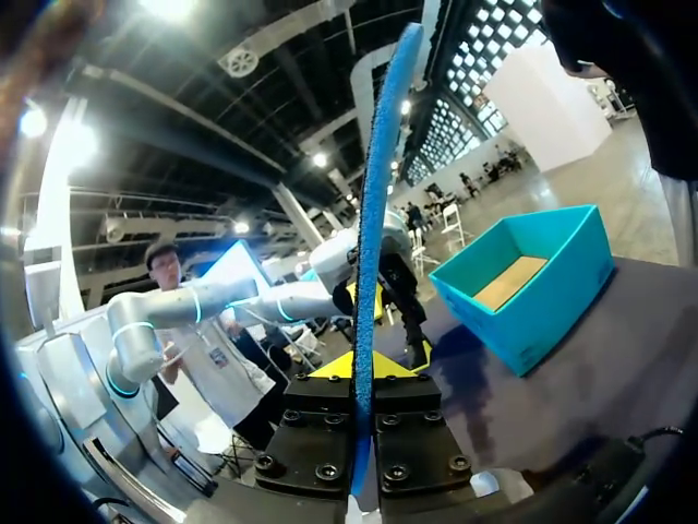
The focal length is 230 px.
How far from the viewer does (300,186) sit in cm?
717.3

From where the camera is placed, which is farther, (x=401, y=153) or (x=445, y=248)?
(x=401, y=153)

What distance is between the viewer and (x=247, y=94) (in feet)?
10.78

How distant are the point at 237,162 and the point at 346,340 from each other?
4.82m

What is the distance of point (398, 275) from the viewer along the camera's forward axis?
0.957ft

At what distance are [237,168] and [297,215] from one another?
240.4cm

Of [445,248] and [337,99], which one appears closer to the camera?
[445,248]

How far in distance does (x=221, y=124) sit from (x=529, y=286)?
5667 millimetres

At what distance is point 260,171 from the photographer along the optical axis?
5.49 m

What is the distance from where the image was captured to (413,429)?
6.1 cm

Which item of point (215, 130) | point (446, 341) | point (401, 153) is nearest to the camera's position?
point (446, 341)

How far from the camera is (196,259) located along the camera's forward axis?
5.70 m

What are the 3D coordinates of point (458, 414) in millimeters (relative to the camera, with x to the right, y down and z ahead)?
(153, 237, 296)

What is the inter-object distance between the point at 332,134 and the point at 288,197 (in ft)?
7.59

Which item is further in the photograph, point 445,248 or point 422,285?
point 445,248

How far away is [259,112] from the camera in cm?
395.4

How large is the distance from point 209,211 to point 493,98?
8.34 meters

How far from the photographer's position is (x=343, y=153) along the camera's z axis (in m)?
7.02

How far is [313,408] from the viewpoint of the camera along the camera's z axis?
73 mm

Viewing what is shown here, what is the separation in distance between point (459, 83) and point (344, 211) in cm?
571.7

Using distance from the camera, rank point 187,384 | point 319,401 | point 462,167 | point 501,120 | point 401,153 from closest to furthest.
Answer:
point 319,401, point 187,384, point 501,120, point 462,167, point 401,153

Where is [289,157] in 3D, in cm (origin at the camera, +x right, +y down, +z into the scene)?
(-221.7, -327.6, 599.6)

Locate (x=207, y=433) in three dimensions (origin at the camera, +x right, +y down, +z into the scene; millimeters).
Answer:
(-1679, 1774, 1535)
